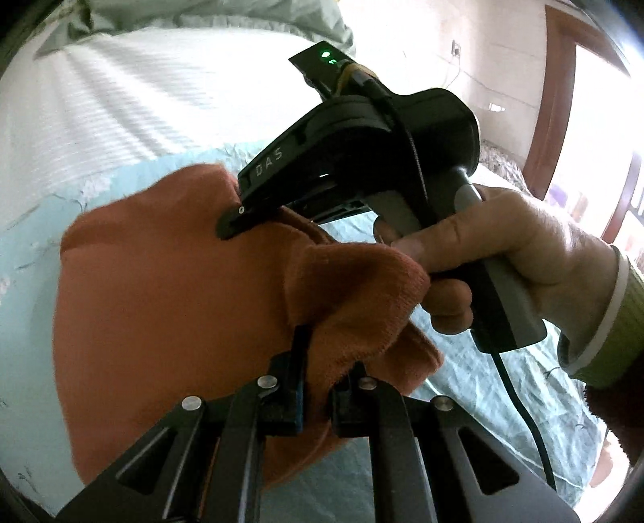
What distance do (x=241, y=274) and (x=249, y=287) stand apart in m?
0.012

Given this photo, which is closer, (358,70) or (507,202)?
(507,202)

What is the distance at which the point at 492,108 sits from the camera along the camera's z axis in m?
1.049

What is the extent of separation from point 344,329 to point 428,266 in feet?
0.141

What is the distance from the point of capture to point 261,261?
0.153 meters

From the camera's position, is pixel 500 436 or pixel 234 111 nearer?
pixel 500 436

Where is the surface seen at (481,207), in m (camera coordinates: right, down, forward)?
(0.067, -0.026, 0.084)

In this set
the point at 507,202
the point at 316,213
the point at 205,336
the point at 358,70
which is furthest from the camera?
the point at 316,213

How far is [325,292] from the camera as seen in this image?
10.1 cm

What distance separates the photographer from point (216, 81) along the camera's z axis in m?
0.318

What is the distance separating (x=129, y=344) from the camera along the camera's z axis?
0.115 metres

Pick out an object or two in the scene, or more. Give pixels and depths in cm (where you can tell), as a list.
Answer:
- orange knit garment [169,306]: 13.5 cm
- light blue floral bedsheet [28,258]

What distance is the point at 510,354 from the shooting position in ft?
0.476

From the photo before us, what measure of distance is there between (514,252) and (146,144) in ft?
1.579

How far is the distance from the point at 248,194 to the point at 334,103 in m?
0.066

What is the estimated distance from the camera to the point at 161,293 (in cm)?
14.0

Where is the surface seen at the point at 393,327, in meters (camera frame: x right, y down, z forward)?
(0.027, 0.020, 0.084)

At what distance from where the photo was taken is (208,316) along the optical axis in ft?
0.442
